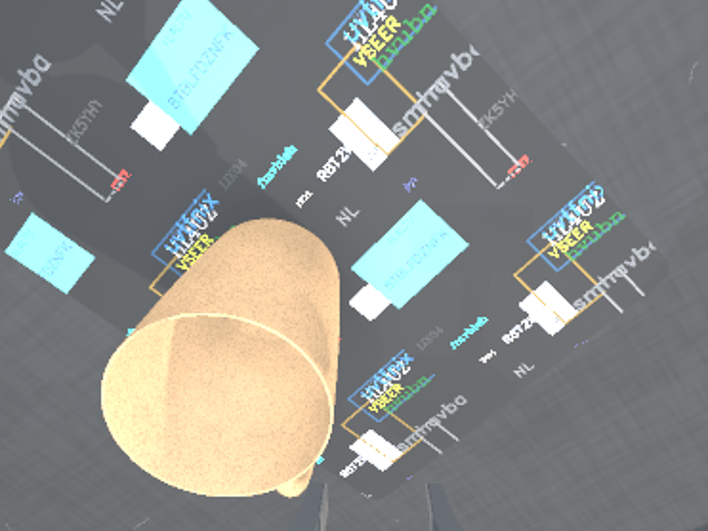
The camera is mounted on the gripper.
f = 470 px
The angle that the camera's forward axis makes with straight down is 24 deg.
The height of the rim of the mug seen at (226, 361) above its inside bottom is 0.109 m.
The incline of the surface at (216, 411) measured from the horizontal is 89 deg.
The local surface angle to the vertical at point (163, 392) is 1 deg.
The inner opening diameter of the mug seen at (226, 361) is 0.085 m.
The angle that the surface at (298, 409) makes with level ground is 89 deg.
